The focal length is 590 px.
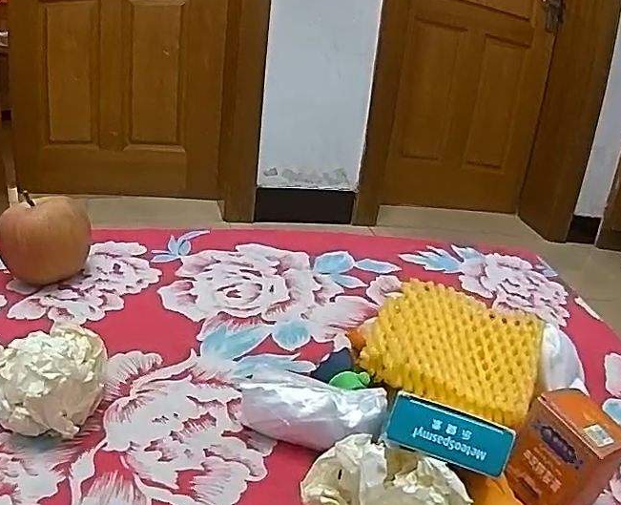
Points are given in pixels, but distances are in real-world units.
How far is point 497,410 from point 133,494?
17.7 centimetres

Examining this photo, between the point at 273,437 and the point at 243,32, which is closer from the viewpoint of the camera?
the point at 273,437

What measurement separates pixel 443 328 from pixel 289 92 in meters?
1.666

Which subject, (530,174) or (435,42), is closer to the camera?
(435,42)

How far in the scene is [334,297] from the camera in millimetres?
427

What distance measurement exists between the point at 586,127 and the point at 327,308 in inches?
85.00

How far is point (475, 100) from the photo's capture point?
228.8cm

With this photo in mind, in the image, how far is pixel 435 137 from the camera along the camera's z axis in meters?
2.308

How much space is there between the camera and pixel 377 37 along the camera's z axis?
6.086 feet

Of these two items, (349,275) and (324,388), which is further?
(349,275)

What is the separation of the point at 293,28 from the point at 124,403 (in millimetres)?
1688

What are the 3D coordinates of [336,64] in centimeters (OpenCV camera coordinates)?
(9.4, -62.1, 186.0)

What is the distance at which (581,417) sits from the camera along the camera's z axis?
24.5cm

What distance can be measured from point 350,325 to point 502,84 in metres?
2.184

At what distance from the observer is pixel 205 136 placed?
2.049 metres

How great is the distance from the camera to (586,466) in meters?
0.228

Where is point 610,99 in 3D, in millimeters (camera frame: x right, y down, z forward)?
(1219, -683, 2135)

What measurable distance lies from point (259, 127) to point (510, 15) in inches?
45.60

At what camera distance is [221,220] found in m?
1.996

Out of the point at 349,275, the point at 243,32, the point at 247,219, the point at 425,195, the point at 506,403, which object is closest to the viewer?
the point at 506,403

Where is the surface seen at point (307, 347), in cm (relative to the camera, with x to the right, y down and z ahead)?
(-0.2, 5.9, 36.3)

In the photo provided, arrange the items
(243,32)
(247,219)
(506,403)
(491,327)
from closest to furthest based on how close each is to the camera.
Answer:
(506,403)
(491,327)
(243,32)
(247,219)

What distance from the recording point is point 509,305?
0.461 m
